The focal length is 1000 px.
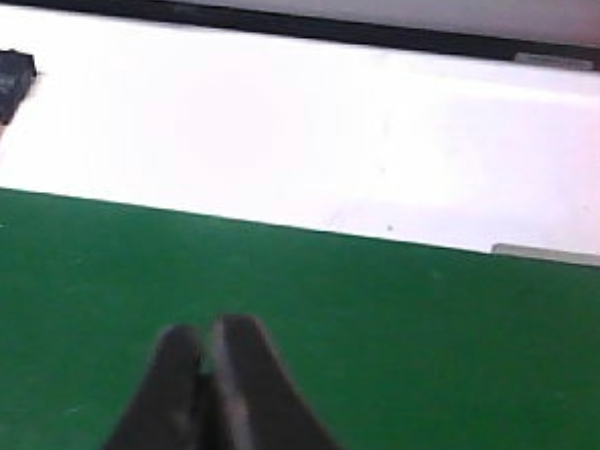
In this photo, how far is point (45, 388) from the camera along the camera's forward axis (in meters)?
0.33

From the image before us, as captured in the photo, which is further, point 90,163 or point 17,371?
point 90,163

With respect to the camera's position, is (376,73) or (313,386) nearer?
(313,386)

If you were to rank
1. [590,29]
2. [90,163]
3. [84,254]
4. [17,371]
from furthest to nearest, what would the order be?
[590,29], [90,163], [84,254], [17,371]

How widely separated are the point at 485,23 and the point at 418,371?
24.1 centimetres

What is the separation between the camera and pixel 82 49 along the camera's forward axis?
0.52 m

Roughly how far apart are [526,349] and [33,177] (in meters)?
0.24

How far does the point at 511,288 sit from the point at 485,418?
50 mm

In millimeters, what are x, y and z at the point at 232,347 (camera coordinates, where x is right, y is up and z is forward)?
(-7, -13, 106)

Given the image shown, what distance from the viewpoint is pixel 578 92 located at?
0.52m

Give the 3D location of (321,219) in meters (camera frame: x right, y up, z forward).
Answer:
(0.010, 0.002, 0.458)

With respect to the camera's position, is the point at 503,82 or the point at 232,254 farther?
the point at 503,82

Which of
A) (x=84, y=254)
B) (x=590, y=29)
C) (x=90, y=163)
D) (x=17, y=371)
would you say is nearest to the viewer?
(x=17, y=371)

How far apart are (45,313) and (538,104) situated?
0.28 meters

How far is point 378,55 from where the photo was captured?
1.723ft

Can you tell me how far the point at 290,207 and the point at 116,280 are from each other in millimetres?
128

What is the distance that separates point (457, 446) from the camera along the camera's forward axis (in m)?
0.33

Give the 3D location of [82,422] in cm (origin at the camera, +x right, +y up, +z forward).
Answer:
(-7.0, -6.3, 32.1)

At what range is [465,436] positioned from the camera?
327mm

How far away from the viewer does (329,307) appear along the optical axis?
0.35 metres

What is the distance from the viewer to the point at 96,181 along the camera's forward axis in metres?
0.47

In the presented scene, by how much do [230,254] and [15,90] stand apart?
0.626 ft

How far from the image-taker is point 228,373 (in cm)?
9.9
